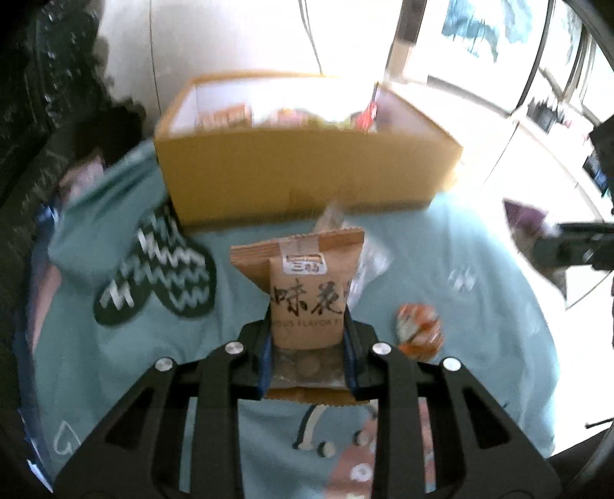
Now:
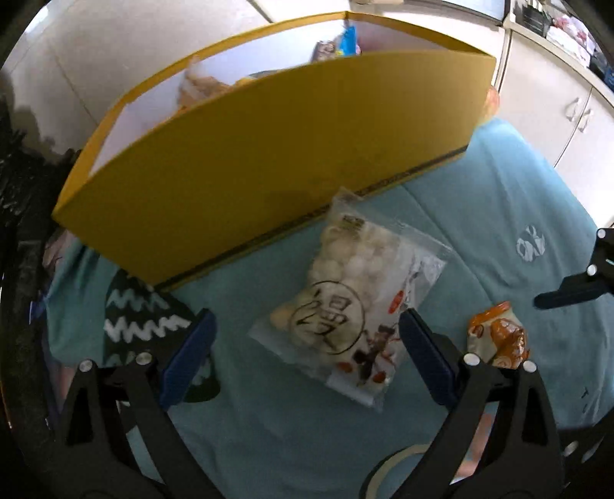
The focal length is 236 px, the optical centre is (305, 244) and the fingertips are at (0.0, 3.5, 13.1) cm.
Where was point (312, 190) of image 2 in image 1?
[317, 197]
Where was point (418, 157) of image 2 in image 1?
[391, 196]
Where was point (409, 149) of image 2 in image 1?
[386, 189]
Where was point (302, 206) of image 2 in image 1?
[307, 205]
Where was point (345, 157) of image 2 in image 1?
[345, 181]
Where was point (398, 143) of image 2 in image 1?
[380, 183]
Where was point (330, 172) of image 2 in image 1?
[332, 189]
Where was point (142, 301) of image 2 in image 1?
[166, 233]
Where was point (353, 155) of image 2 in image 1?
[349, 182]
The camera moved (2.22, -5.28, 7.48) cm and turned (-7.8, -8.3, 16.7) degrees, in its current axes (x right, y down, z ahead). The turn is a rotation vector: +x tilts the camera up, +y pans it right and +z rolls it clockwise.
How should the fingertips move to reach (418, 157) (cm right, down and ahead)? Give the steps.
Match in image 1: (391, 196)
Lens distortion: too large to triangulate
Depth ≈ 17.3 cm
Right of the camera ≈ 9.5 cm
Down from the camera ≈ -7.3 cm
From the fingertips = (right, down, depth) - fingertips = (9.5, -7.3, 17.3) - (0.0, 3.5, 13.1) = (9.5, -10.8, 4.2) cm
If I closed now, would that point be between the fingertips? no
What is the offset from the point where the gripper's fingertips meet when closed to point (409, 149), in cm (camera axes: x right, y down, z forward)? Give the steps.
Match in image 1: (386, 189)
Lens distortion: too large to triangulate
Depth ≈ 16.0 cm
Right of the camera ≈ 8.1 cm
Down from the camera ≈ -7.4 cm
From the fingertips = (right, down, depth) - fingertips = (8.1, -7.4, 16.0) - (0.0, 3.5, 13.1) = (8.1, -10.9, 2.9) cm
If I closed now, would that point be between the fingertips? no
